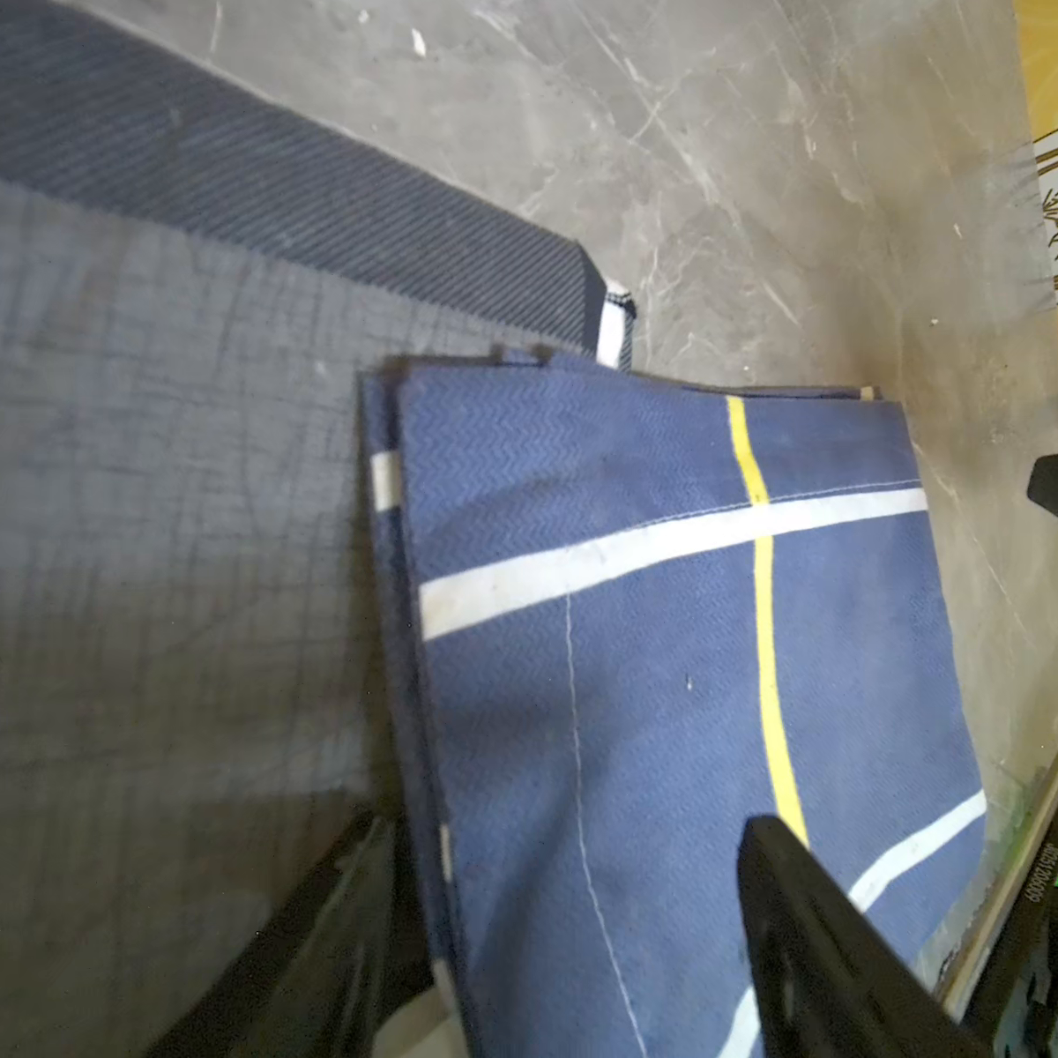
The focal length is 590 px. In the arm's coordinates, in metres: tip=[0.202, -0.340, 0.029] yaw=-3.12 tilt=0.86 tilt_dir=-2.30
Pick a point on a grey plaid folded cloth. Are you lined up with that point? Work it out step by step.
Grey plaid folded cloth: at (28, 550)
Going straight down, the gripper lands at: (524, 828)
Error right in the image ~ -0.069 m
Error up in the image ~ 0.044 m
Image right, in the arm's axes = (cos(yaw), sin(yaw)) = (cos(-3.12), sin(-3.12)) = (-1.000, -0.022)
Image up, in the arm's axes = (-sin(yaw), cos(yaw)) = (0.022, -1.000)
Move = error right * image right + error up * image up = -0.069 * (-1.000, -0.022) + 0.044 * (0.022, -1.000) = (0.070, -0.042) m
New position = tip + move = (0.202, -0.340) + (0.070, -0.042) = (0.272, -0.382) m
Length of the move = sqrt(0.070**2 + (-0.042)**2) = 0.082 m
Lined up (within 0.02 m)? 0.082 >= 0.02, so no
